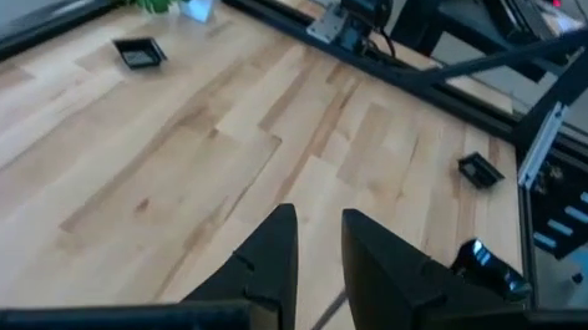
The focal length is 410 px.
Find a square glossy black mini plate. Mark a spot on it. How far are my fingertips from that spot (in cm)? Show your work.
Where the fingertips would meet: pixel (325, 224), depth ≈ 11.0 cm
Square glossy black mini plate: pixel (141, 51), depth ≈ 60.5 cm
Ahead = object depth − fingertip depth = 60.5 − 11.0 = 49.5 cm
Right of the fingertips ≈ -23.0 cm
Down from the fingertips ≈ -17.3 cm
Distance = √(ahead² + right² + down²) = √(49.5² + (-23.0)² + (-17.3)²) = 57.3 cm
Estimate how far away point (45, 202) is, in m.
0.402
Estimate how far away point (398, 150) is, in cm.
63.1
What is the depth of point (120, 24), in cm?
64.9
